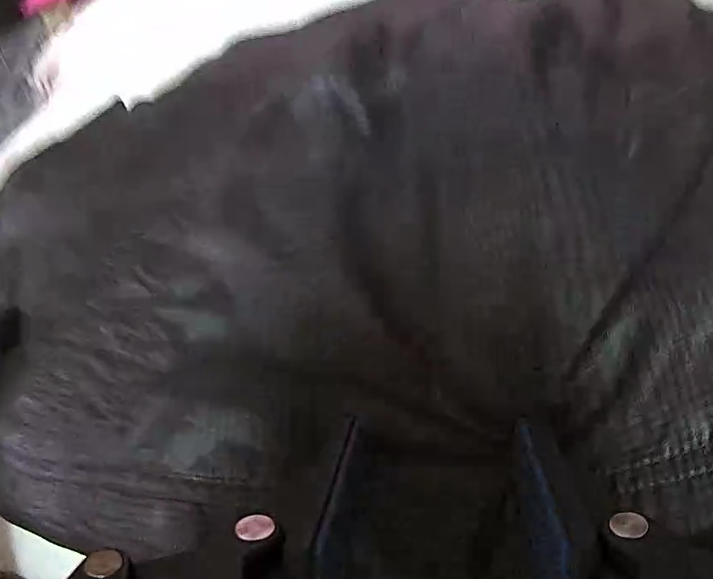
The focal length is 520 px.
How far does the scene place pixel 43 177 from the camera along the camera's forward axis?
10.89 inches

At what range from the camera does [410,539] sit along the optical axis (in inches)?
3.88

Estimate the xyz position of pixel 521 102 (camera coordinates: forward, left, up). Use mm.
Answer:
(146, -49, 58)

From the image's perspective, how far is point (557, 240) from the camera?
0.116 meters

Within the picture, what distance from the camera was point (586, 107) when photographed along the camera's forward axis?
0.444 feet

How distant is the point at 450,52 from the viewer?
17.4 cm

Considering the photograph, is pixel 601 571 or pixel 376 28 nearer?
pixel 601 571

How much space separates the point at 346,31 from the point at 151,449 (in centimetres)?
17.9

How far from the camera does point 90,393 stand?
0.490 ft

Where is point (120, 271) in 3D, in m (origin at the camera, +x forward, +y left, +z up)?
(0.176, 0.086, 0.006)

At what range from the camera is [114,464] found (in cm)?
13.3

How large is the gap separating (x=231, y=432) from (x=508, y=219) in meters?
0.087

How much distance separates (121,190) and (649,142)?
0.677 feet

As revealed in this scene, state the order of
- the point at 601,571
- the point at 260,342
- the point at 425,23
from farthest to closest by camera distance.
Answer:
the point at 425,23, the point at 260,342, the point at 601,571

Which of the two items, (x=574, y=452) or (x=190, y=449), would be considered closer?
(x=574, y=452)

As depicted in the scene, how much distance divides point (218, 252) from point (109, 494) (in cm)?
8.0

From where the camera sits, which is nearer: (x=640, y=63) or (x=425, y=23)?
(x=640, y=63)

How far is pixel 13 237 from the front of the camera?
0.254 metres

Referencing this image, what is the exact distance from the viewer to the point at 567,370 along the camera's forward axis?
0.099 metres

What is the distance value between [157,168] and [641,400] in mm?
199

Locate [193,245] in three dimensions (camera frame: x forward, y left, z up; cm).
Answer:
(16.6, 5.4, 1.4)

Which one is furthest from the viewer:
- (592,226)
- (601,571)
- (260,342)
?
(260,342)
